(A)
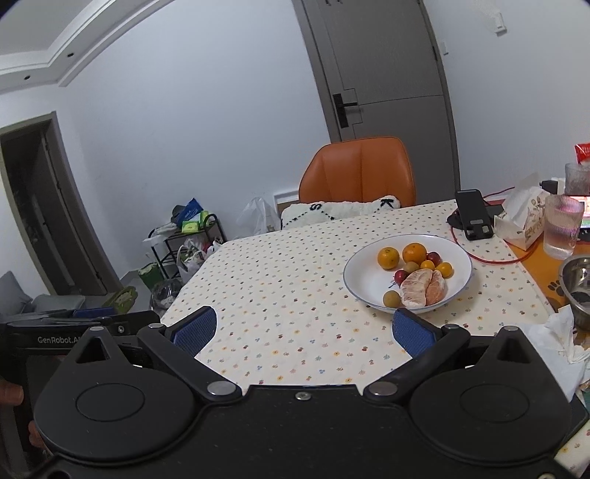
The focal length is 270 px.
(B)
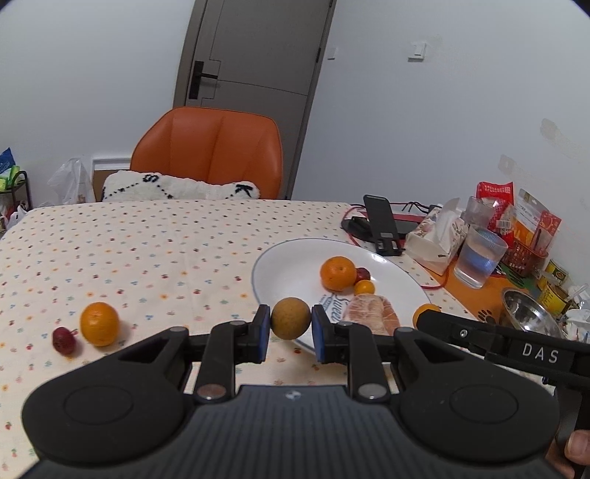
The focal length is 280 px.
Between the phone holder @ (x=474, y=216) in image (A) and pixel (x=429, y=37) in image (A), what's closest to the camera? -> The phone holder @ (x=474, y=216) in image (A), by the look of it.
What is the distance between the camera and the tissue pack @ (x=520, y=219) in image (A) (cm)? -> About 38.3 centimetres.
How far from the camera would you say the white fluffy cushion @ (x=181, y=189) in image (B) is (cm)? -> Around 69.2 centimetres.
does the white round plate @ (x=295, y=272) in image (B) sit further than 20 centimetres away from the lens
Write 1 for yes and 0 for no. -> 1
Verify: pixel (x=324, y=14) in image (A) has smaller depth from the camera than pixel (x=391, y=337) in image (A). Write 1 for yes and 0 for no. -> 0
